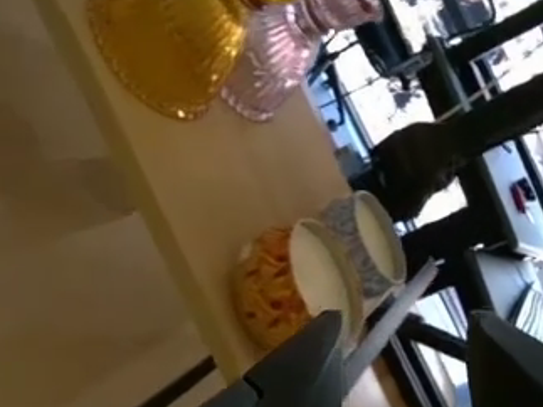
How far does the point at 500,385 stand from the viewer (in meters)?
0.080

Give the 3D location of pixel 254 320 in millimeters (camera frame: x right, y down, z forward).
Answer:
(-6, 49, 227)

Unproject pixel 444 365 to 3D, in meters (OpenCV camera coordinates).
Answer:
(0.249, 0.234, 0.745)

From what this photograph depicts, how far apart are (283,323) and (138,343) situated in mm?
189

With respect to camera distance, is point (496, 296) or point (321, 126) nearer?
point (321, 126)

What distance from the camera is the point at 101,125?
0.777ft

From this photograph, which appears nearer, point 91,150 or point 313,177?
point 313,177

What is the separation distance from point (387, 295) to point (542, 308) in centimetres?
104.3

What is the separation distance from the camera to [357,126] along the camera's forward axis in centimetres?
316.8

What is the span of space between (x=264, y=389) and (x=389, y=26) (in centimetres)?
304.9

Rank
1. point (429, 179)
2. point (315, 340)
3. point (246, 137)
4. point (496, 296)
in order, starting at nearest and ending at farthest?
point (315, 340)
point (246, 137)
point (429, 179)
point (496, 296)

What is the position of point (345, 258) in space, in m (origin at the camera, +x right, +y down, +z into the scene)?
(0.037, 0.027, 0.268)

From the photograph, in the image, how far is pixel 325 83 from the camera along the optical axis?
10.410ft

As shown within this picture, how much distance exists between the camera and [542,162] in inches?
121.60

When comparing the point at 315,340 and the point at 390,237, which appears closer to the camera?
the point at 315,340

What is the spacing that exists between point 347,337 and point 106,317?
19.1 centimetres

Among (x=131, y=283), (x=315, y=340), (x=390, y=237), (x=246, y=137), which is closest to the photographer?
(x=315, y=340)

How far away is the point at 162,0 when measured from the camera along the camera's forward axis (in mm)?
246

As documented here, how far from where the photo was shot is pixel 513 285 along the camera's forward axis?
3.633 ft

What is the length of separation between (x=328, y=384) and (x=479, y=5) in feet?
10.674

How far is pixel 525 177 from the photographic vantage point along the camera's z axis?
3.968ft

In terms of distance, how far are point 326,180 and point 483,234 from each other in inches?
26.84

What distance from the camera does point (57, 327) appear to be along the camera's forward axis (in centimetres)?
34.0
